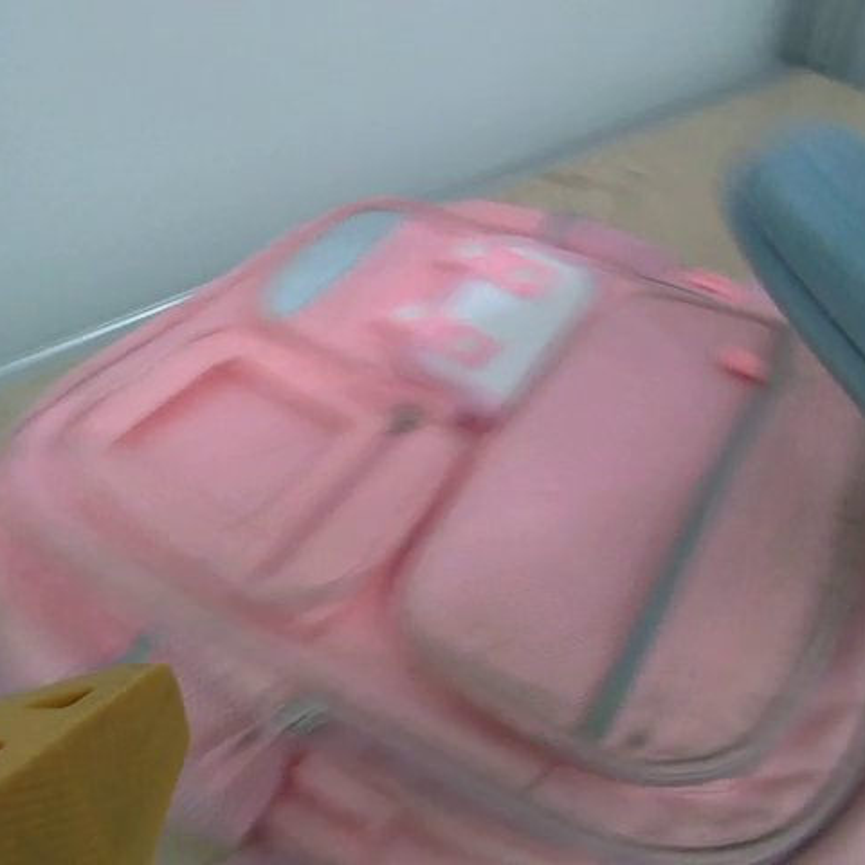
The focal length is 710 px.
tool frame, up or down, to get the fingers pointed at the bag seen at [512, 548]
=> Down
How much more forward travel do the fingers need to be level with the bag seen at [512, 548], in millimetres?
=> ~140 millimetres
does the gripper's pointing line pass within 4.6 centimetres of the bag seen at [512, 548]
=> No
